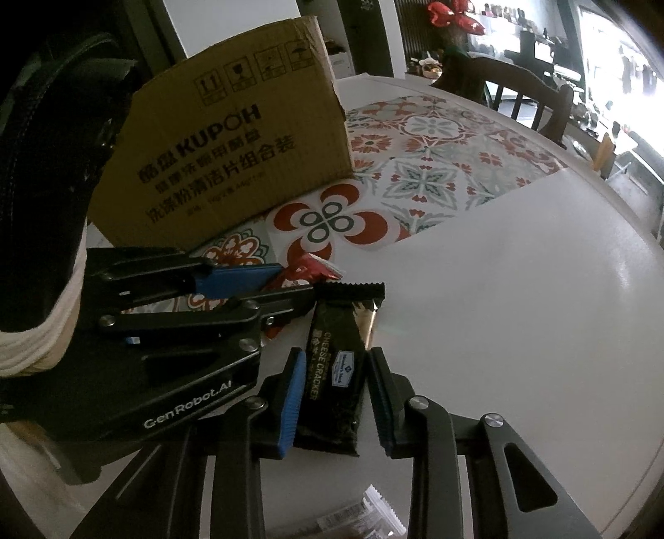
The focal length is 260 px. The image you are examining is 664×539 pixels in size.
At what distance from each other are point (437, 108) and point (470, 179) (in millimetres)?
203

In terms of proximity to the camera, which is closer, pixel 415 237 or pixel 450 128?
pixel 415 237

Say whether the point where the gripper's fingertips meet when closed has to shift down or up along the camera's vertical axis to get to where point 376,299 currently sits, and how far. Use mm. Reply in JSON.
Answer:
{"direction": "up", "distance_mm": 29}

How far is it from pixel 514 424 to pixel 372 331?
94 mm

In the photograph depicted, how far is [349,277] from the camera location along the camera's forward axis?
161 mm

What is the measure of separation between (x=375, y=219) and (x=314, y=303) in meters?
0.082

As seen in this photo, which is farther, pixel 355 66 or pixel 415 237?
pixel 355 66

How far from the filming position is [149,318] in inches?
2.80

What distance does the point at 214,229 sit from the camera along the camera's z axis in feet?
0.672

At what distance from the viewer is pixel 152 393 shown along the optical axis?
0.051 m

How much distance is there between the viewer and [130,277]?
0.302ft

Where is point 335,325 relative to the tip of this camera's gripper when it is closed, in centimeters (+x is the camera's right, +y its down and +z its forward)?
(-0.1, -1.6, 0.4)

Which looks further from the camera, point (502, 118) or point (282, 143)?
point (502, 118)

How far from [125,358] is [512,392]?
162 millimetres

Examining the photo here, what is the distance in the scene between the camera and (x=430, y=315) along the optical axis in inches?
5.32

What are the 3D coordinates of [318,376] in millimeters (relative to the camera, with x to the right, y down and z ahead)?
(-9, 45, 120)

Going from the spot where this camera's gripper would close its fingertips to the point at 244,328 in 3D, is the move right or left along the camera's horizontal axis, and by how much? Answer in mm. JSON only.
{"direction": "left", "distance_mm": 36}

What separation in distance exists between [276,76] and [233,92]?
0.031m

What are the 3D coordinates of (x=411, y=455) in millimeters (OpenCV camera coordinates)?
(23, 52, 63)

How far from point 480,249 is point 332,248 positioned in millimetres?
102

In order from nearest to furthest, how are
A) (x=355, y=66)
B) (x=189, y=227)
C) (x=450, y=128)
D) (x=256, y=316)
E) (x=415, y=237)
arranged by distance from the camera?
(x=256, y=316)
(x=415, y=237)
(x=189, y=227)
(x=450, y=128)
(x=355, y=66)

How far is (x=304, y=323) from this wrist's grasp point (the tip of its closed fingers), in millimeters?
31

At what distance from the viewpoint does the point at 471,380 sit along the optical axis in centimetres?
11.0

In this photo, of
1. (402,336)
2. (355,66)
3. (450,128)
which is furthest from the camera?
(355,66)

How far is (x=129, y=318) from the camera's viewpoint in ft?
0.218

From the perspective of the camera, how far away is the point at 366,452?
4.05 inches

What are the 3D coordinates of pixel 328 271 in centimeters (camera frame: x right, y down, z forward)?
(-0.5, -0.8, 15.7)
